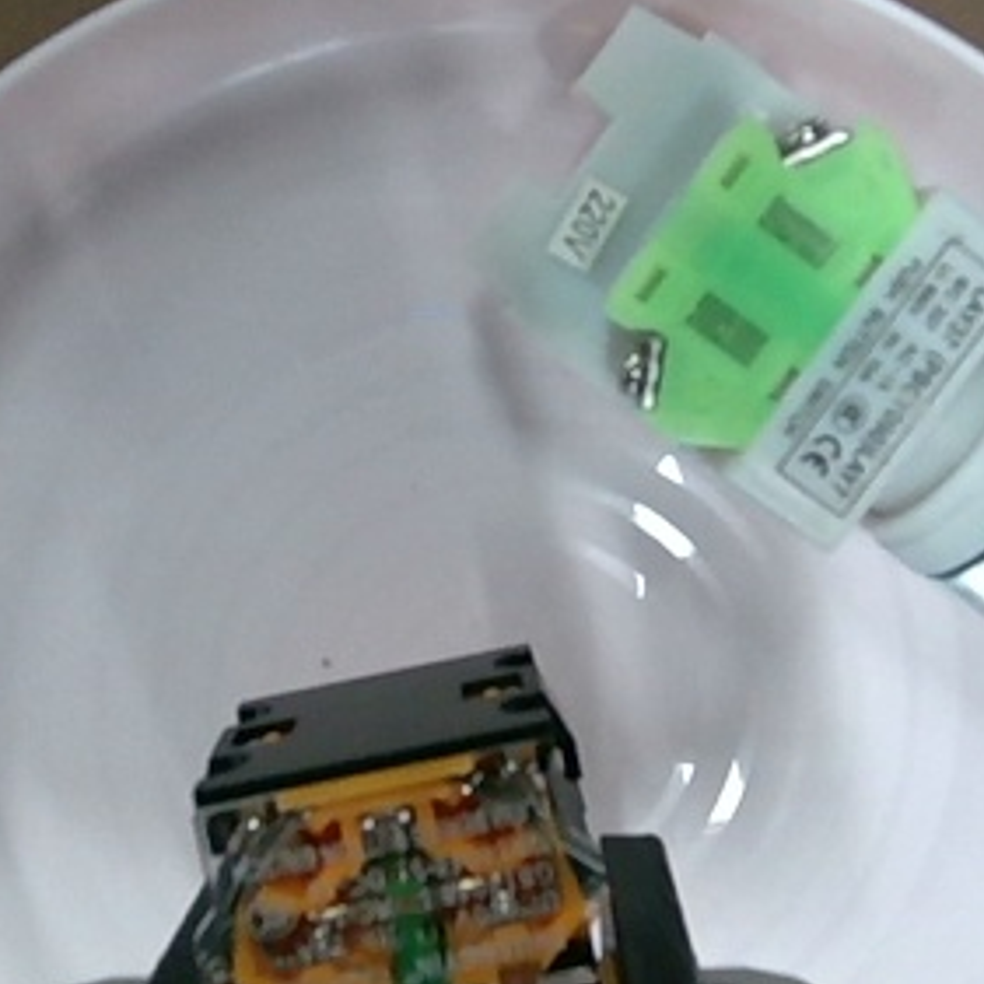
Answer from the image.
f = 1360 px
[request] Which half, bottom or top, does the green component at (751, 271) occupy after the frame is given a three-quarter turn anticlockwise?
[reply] bottom
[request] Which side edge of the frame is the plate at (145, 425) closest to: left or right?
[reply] left
